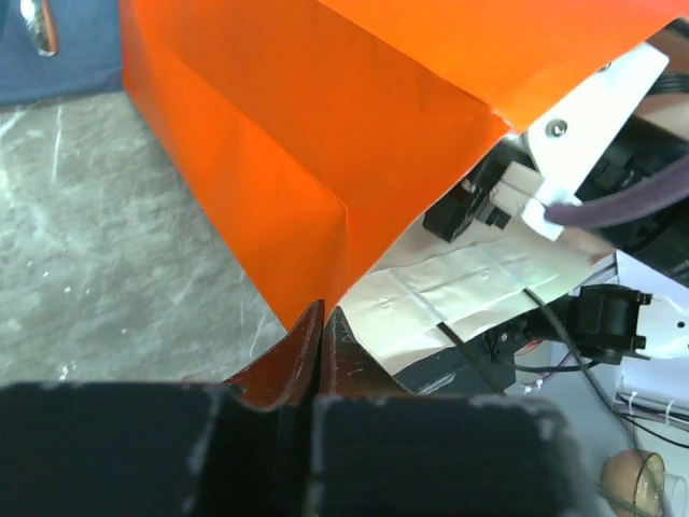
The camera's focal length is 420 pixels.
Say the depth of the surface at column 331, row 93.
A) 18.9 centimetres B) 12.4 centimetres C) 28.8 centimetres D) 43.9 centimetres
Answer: B) 12.4 centimetres
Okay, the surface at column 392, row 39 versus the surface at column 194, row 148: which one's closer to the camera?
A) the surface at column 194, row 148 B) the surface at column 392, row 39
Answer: B) the surface at column 392, row 39
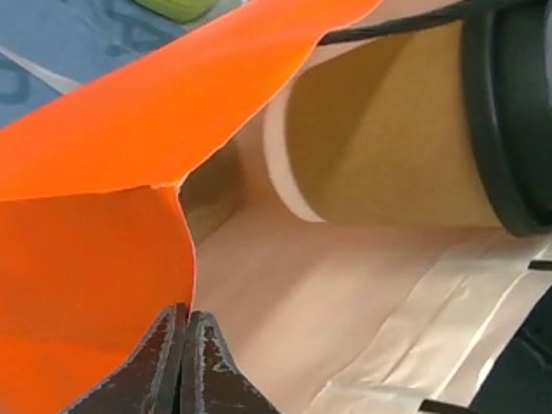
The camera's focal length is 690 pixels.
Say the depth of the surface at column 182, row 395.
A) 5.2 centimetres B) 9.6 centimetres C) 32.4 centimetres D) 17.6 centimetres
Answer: B) 9.6 centimetres
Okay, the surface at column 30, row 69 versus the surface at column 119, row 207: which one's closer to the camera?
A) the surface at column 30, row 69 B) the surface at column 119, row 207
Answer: B) the surface at column 119, row 207
